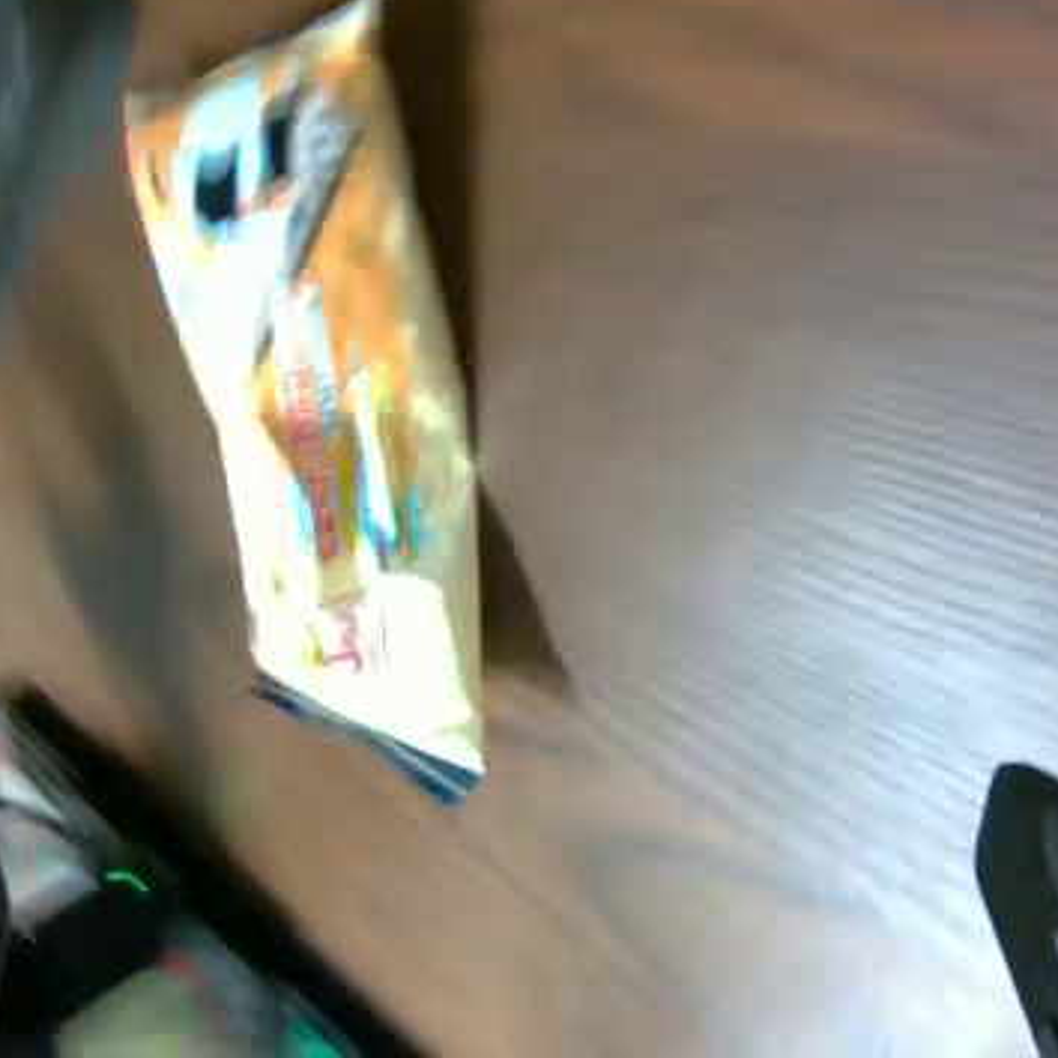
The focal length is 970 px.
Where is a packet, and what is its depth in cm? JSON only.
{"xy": [264, 147], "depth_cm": 23.7}
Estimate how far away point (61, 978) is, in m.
0.455
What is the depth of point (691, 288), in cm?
22.4
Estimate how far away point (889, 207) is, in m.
0.189
